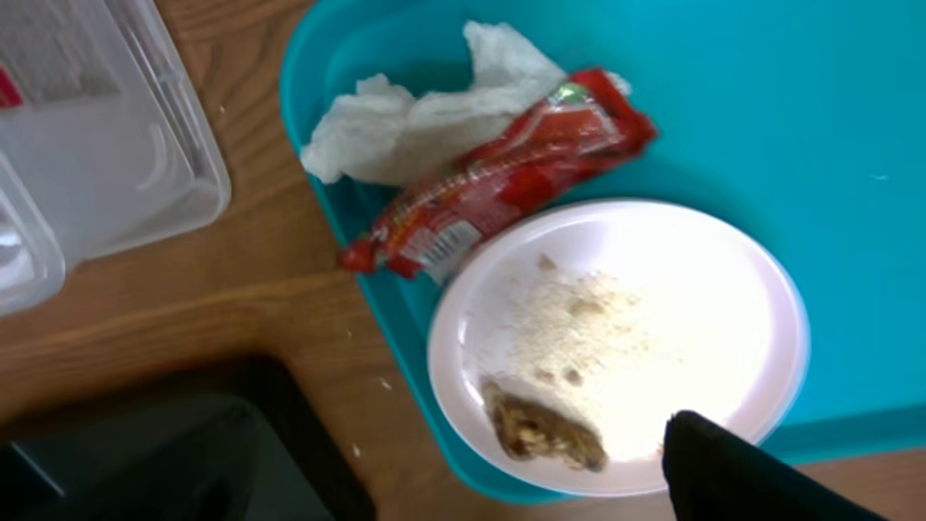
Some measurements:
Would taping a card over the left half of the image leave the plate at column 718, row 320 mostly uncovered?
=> yes
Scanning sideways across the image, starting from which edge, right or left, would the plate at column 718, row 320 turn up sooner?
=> right
